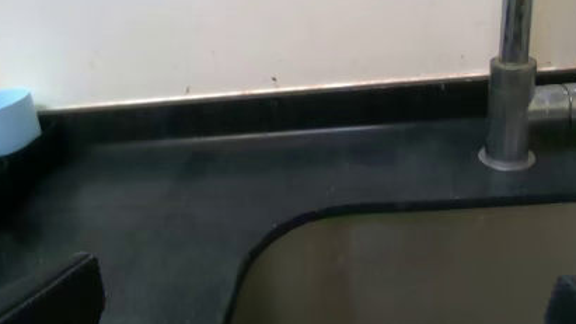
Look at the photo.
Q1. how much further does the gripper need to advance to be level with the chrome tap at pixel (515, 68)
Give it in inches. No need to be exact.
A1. 11

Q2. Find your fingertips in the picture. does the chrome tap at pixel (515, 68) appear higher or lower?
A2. higher

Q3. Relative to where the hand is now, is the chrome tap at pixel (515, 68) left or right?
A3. right

